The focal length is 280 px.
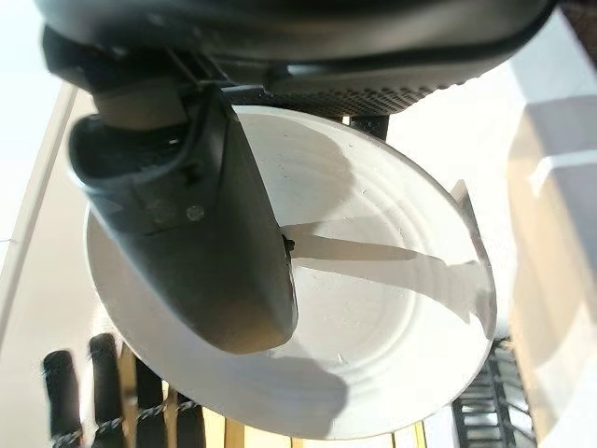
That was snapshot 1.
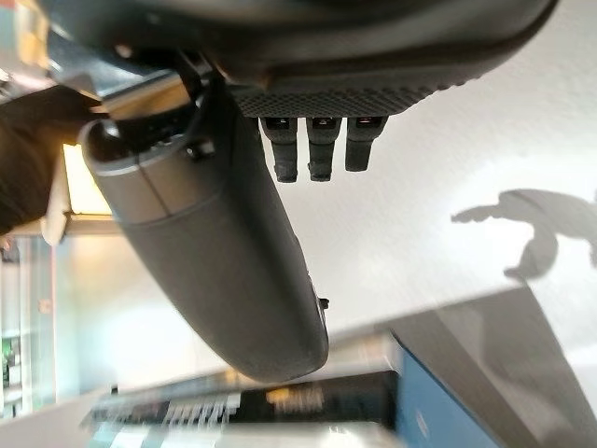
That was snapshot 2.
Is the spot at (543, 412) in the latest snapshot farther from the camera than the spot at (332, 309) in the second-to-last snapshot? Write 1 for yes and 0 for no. 1
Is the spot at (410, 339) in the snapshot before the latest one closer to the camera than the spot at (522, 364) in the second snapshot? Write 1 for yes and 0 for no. 1
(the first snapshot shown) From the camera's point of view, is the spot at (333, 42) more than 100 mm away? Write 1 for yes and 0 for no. 0
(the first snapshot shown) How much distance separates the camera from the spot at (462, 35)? 45 mm.
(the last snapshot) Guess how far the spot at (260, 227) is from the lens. 62 mm.
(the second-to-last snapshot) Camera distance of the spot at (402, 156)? 76 mm.
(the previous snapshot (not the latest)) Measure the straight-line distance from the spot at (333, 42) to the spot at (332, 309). 113 mm.
